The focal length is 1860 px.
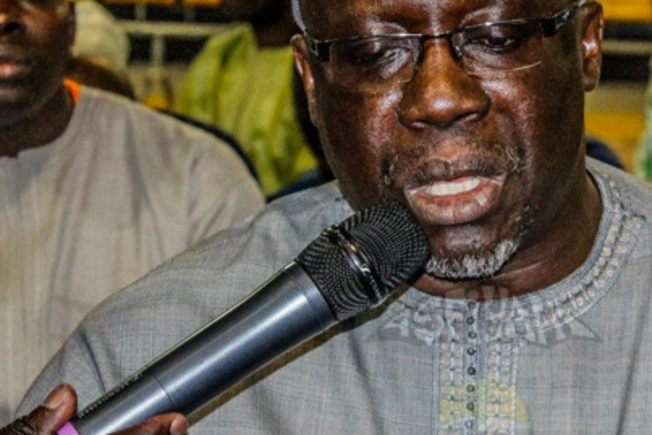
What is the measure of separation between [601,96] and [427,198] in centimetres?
958

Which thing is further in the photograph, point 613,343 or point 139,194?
point 139,194

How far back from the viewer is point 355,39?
1844 millimetres

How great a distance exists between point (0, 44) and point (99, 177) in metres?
0.31

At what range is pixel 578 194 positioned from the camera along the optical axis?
1944mm

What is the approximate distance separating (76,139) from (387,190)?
1909 mm

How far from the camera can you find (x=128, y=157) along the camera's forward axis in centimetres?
367

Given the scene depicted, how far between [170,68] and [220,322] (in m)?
10.1

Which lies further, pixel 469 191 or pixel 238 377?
pixel 469 191

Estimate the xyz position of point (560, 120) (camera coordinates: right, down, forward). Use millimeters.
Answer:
(236, -98, 1868)

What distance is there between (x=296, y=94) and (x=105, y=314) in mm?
1992

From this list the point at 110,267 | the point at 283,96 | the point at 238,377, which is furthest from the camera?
the point at 283,96

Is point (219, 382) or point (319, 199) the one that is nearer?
point (219, 382)

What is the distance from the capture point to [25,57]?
3.58 m

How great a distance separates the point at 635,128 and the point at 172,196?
22.4 ft

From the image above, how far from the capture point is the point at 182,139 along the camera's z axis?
12.1ft

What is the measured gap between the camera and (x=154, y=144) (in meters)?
3.68

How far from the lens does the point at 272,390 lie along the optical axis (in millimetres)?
1932

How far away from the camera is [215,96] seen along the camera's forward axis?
6.12 meters

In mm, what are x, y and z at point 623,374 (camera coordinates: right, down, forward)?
(302, 160, 1879)

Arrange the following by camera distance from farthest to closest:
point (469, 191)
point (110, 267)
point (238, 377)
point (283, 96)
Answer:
1. point (283, 96)
2. point (110, 267)
3. point (469, 191)
4. point (238, 377)

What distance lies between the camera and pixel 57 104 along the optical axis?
367cm

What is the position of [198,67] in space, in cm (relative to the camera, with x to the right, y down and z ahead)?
(-42, -50, 626)
